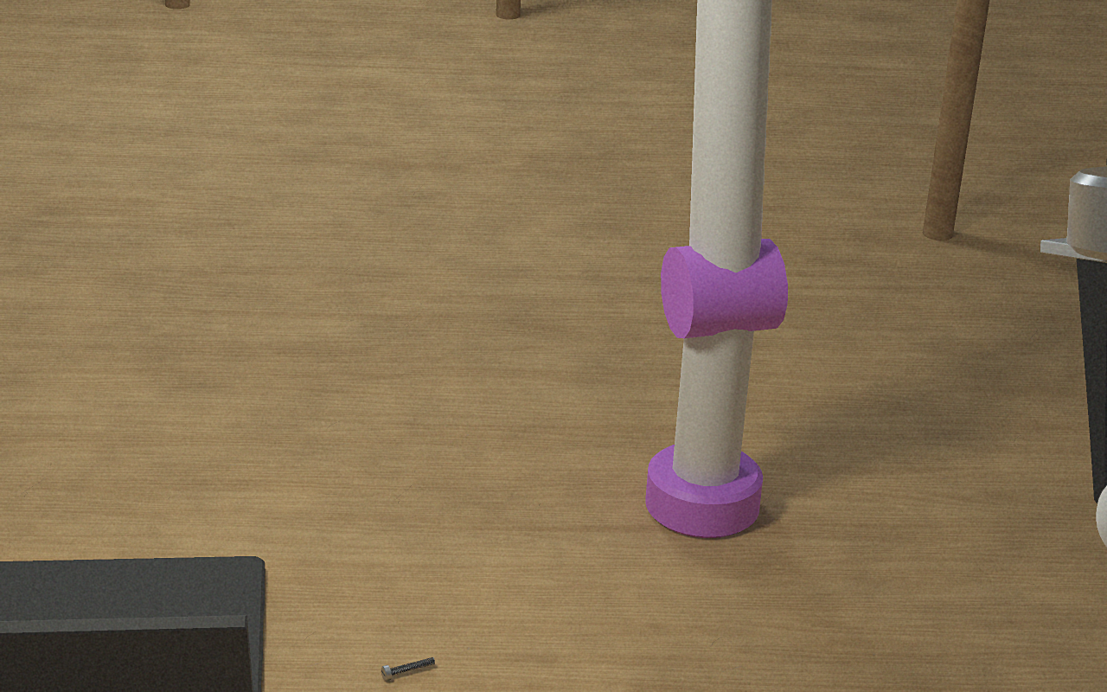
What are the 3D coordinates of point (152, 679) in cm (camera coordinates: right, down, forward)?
(-21.0, 17.5, 106.5)

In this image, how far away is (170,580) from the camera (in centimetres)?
133.7

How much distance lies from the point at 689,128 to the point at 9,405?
2.687 ft

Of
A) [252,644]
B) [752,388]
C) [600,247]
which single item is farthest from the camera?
[600,247]

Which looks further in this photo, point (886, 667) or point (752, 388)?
point (752, 388)

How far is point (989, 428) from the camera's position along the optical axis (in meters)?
1.583

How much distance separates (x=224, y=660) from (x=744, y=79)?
509 mm

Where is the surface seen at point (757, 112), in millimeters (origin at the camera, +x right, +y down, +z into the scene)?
(132, -151, 1315)

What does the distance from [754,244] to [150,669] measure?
0.510 m

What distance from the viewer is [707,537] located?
143.0 centimetres

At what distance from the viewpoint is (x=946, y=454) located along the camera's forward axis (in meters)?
1.546

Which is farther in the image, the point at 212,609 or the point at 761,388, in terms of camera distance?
the point at 761,388

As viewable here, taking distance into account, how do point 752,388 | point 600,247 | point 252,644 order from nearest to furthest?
point 252,644, point 752,388, point 600,247

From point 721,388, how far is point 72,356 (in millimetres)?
546

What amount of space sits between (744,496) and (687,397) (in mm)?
83

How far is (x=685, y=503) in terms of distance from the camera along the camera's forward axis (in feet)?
4.649

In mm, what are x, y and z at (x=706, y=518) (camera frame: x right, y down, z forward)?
(106, 120, 1419)

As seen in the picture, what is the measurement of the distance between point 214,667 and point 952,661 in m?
0.510

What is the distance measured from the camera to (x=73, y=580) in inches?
52.46

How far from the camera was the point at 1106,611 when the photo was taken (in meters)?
1.377

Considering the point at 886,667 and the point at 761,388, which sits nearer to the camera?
the point at 886,667

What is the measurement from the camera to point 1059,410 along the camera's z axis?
161.3 cm

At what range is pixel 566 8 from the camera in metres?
2.390
